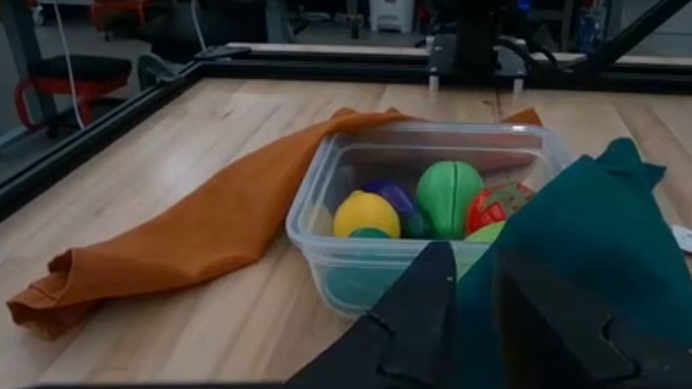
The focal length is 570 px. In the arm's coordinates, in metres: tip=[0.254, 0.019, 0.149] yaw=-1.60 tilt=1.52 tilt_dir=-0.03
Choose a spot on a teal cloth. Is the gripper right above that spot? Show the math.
Teal cloth: at (591, 230)
Spot straight below the gripper: below the picture
Gap right in the picture ~ 0.075 m
Gap up in the picture ~ 0.156 m
Picture right, in the arm's axes = (cos(yaw), sin(yaw)) = (cos(-1.60), sin(-1.60)) = (-0.029, -1.000)
Picture up, in the arm's axes = (-sin(yaw), cos(yaw)) = (1.000, -0.029)
Move = gap right * picture right + gap up * picture up = 0.075 * (-0.029, -1.000) + 0.156 * (1.000, -0.029) = (0.154, -0.080) m
New position = tip + move = (0.254, 0.019) + (0.154, -0.080) = (0.408, -0.061) m
Length of the move = sqrt(0.154**2 + (-0.080)**2) = 0.174 m
Lined up (within 0.02 m)? 0.174 >= 0.02, so no
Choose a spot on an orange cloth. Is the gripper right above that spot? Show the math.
Orange cloth: at (183, 249)
Spot straight below the gripper: below the picture
Gap right in the picture ~ -0.168 m
Gap up in the picture ~ 0.239 m
Picture right, in the arm's axes = (cos(yaw), sin(yaw)) = (cos(-1.60), sin(-1.60)) = (-0.029, -1.000)
Picture up, in the arm's axes = (-sin(yaw), cos(yaw)) = (1.000, -0.029)
Move = gap right * picture right + gap up * picture up = -0.168 * (-0.029, -1.000) + 0.239 * (1.000, -0.029) = (0.244, 0.161) m
New position = tip + move = (0.254, 0.019) + (0.244, 0.161) = (0.498, 0.180) m
Length of the move = sqrt(0.244**2 + 0.161**2) = 0.292 m
Lined up (within 0.02 m)? 0.292 >= 0.02, so no
